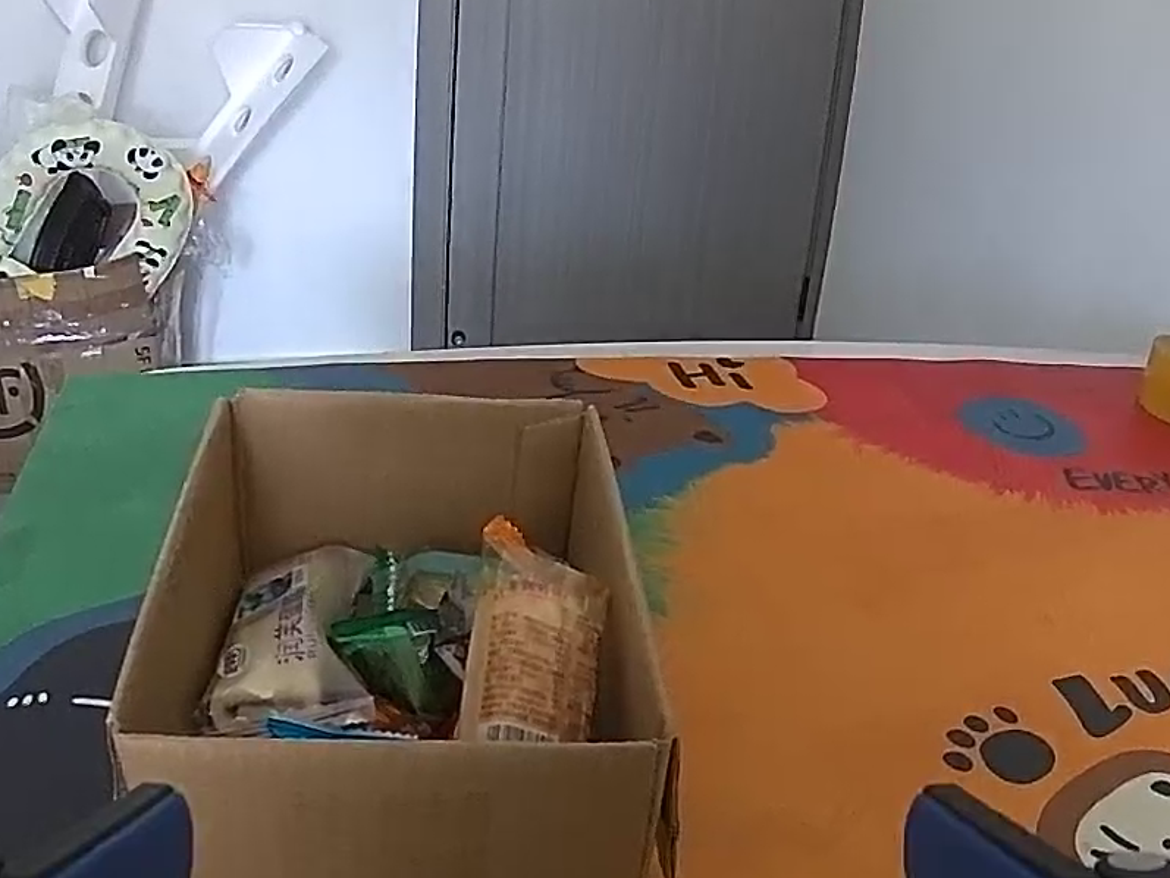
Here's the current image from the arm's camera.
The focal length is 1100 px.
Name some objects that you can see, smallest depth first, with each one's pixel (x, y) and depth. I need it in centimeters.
1. green snack bag: [392, 654], 39.6 cm
2. green snack bag: [444, 583], 43.2 cm
3. green snack bag: [380, 592], 44.1 cm

